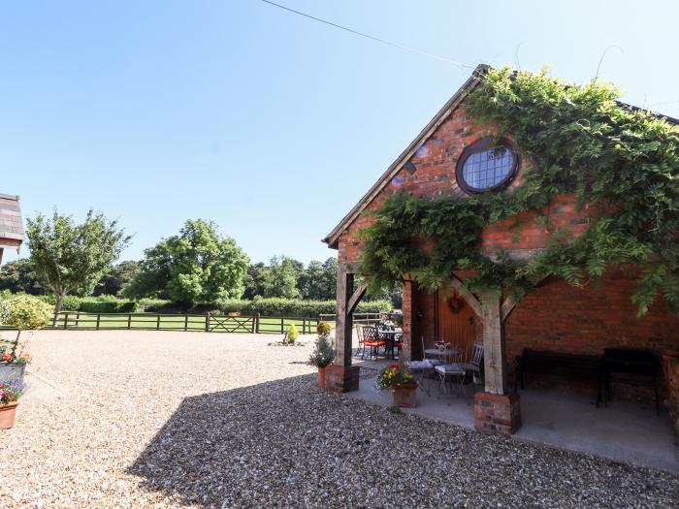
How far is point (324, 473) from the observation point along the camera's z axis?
149 inches

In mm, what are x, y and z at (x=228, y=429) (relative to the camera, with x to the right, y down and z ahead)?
(-1703, 2678, 5078)

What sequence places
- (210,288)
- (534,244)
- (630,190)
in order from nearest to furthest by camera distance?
(630,190) < (534,244) < (210,288)

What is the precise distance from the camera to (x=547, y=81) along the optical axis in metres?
4.77

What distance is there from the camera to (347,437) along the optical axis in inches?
188

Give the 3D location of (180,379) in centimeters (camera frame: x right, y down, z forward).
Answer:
(-393, 310, 820)

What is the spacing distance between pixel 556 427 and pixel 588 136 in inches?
165

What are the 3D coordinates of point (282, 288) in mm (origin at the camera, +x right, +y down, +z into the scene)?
(-8119, 4858, 47375)

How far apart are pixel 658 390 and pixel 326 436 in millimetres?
5932

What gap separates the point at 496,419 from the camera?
15.7ft

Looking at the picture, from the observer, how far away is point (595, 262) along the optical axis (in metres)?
3.92

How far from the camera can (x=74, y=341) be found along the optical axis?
1394cm

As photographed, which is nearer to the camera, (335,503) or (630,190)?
(335,503)

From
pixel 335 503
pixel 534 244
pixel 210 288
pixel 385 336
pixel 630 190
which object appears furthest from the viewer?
pixel 210 288

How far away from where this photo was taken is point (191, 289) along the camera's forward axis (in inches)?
1358

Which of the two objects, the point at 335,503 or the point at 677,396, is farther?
the point at 677,396

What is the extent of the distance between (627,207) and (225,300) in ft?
120

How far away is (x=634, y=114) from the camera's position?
4133 millimetres

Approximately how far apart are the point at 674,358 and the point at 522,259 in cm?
269

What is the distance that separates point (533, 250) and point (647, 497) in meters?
2.90

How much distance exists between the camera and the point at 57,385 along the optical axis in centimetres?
739

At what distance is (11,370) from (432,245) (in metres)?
7.61

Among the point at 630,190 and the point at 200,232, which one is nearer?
the point at 630,190
